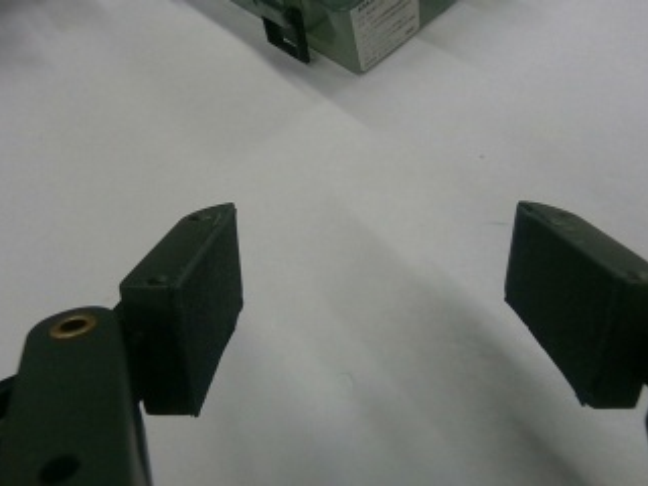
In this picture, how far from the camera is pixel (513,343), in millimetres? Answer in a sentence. It's roughly 118 millimeters from the lens.
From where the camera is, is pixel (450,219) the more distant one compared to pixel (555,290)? Yes
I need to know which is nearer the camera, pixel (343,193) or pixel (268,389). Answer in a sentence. I'd say pixel (268,389).
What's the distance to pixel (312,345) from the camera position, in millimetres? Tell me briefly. Around 132 millimeters.
